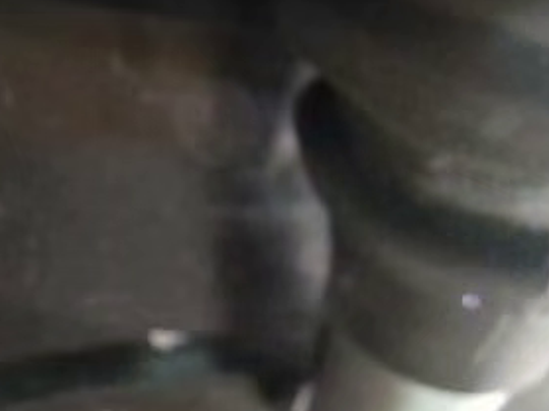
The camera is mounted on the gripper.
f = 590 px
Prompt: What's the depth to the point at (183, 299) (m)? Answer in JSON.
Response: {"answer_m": 0.097}

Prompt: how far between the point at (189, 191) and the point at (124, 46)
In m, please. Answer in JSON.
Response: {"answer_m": 0.023}

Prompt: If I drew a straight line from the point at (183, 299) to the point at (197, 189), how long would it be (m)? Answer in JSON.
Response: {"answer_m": 0.018}

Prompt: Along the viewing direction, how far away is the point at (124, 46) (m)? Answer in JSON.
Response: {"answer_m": 0.087}

